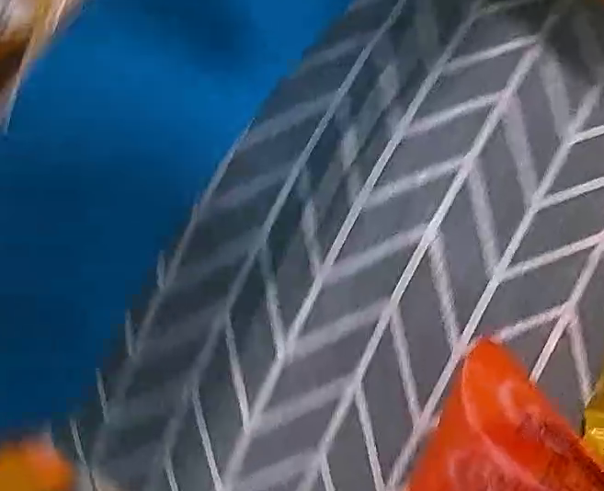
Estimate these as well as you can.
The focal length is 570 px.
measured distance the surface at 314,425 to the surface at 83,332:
0.090 meters
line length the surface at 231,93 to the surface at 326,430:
0.121 meters
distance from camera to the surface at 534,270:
0.183 meters
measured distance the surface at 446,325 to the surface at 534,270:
0.037 meters
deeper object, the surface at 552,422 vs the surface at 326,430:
the surface at 326,430
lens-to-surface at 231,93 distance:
0.187 meters
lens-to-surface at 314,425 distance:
0.192 meters
